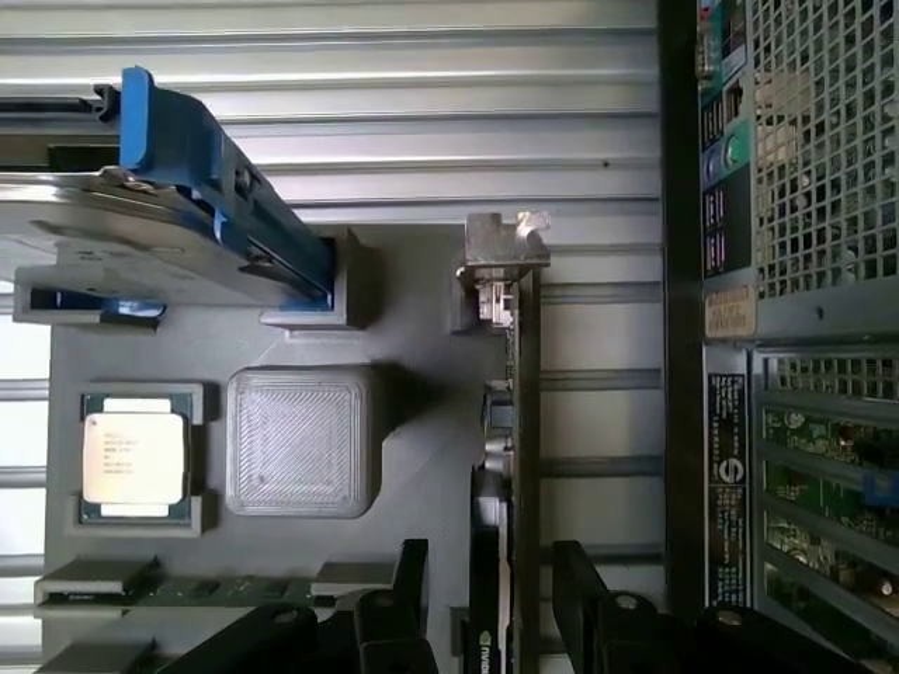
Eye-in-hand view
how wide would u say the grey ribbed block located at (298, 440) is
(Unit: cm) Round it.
3 cm
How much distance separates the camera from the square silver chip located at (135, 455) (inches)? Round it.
9 in
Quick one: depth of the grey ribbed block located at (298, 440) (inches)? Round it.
4 in
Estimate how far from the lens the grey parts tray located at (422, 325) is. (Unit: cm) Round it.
25 cm
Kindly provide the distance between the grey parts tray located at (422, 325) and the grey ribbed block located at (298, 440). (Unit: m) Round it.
0.15 m
